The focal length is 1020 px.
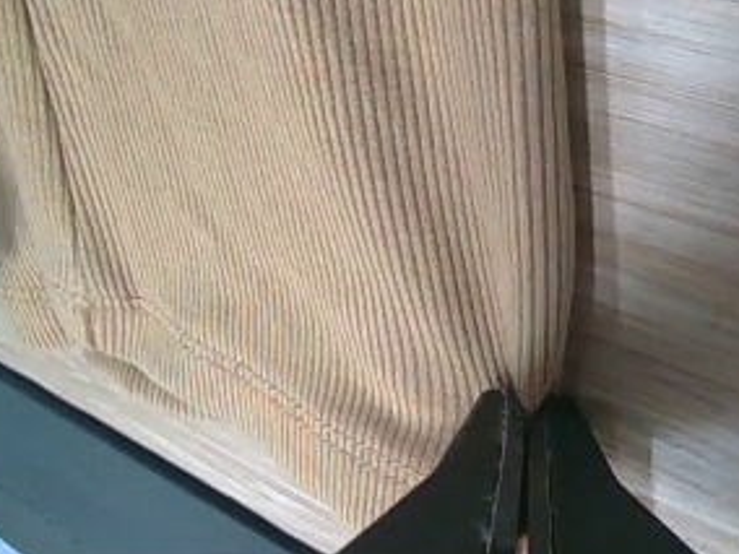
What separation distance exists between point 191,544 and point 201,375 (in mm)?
91

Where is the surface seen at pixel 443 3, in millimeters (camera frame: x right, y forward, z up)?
(9, 116, 31)

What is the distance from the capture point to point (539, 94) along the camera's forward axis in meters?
0.113

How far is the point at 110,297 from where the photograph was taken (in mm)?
210

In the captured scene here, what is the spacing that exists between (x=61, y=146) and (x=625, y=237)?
0.116m

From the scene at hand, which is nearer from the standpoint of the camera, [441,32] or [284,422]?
[441,32]

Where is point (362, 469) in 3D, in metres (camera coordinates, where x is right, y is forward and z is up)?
(-0.001, 0.177, -0.033)

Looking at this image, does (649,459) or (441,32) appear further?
(649,459)

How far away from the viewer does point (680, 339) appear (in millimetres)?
124

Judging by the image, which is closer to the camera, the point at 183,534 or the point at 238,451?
the point at 238,451

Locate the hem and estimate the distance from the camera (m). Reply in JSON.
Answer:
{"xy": [524, 347], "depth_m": 0.133}

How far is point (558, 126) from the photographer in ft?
0.378

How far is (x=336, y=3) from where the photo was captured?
12.7 centimetres

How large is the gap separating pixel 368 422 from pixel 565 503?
76 millimetres

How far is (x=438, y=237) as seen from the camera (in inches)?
5.36

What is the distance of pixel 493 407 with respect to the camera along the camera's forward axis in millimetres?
130

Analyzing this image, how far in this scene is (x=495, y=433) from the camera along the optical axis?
0.118 metres

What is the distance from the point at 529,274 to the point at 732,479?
40mm
